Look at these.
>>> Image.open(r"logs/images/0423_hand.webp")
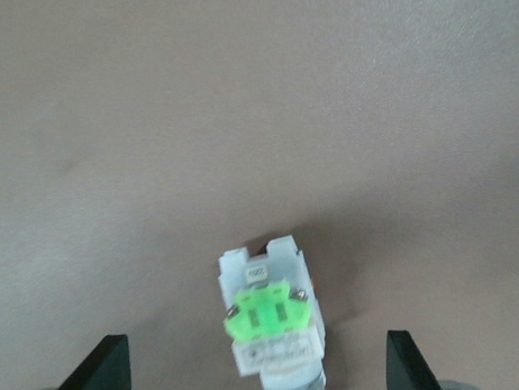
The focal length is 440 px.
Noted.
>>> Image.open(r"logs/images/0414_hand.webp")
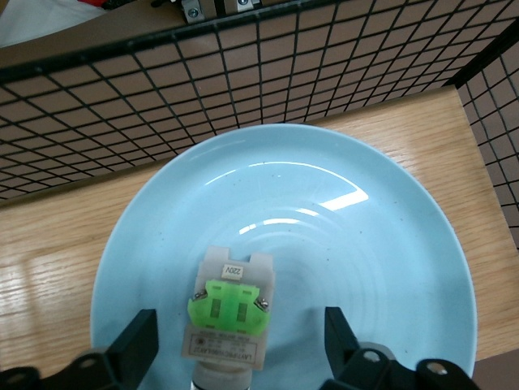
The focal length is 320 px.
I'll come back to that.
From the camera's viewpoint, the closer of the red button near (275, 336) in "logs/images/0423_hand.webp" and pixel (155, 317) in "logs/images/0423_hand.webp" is the red button near (275, 336) in "logs/images/0423_hand.webp".
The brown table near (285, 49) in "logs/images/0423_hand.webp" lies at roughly 192mm from the camera.
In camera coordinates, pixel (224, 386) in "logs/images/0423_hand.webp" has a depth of 217mm.
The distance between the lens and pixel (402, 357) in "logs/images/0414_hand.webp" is 162mm.
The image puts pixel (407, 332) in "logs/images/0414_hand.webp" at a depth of 164mm.
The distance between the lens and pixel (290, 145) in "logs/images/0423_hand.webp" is 197mm.
